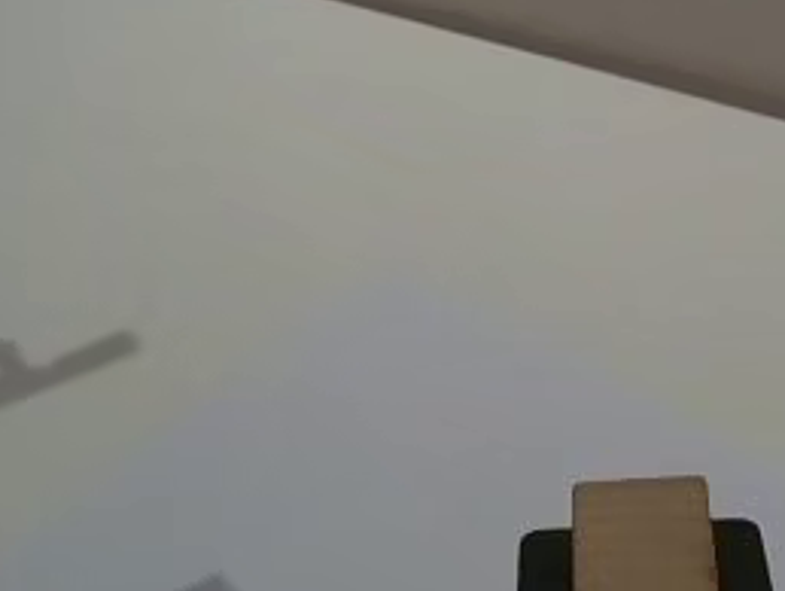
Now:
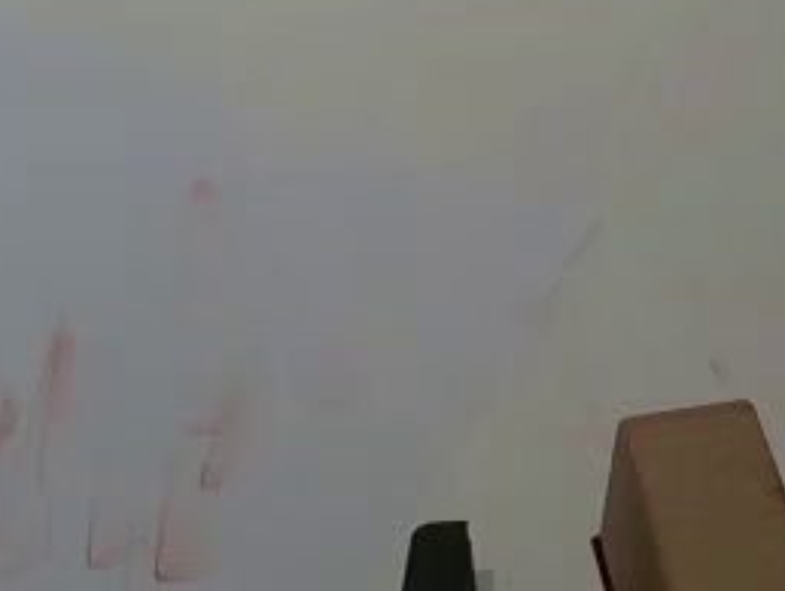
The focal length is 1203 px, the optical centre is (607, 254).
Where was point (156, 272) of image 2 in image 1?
out of view
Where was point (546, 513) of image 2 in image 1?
out of view
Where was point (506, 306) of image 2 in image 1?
out of view
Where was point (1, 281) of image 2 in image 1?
out of view
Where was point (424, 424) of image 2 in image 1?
out of view
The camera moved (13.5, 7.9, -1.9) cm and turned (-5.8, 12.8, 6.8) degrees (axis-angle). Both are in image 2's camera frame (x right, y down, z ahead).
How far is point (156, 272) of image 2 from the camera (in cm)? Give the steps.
Match in image 1: out of view, so can't triangulate
Depth by eye ≈ 23.7 cm
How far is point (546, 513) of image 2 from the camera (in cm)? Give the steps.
Match in image 1: out of view, so can't triangulate
Depth by eye ≈ 19.8 cm
